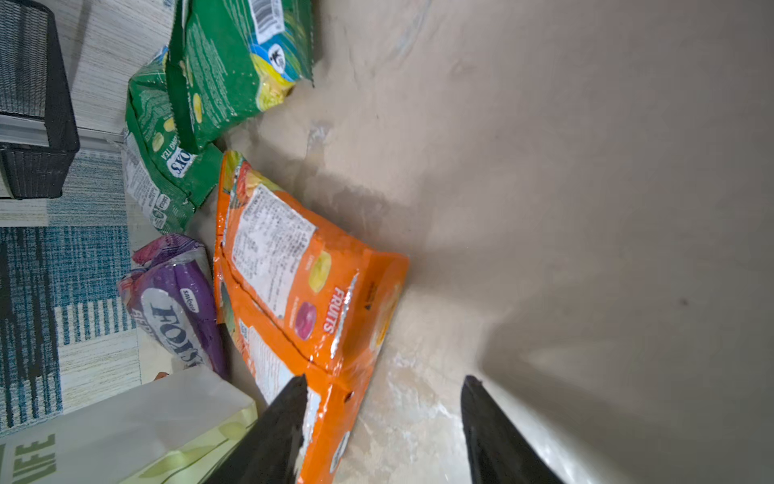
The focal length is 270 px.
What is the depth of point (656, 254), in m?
0.072
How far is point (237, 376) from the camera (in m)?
0.246
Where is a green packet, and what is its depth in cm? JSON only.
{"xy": [170, 178], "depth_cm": 24.4}
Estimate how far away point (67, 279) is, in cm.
52.2
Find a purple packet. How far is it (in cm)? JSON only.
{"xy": [165, 291], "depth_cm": 20.9}
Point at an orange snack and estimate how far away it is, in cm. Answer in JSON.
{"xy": [307, 289], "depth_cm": 12.7}
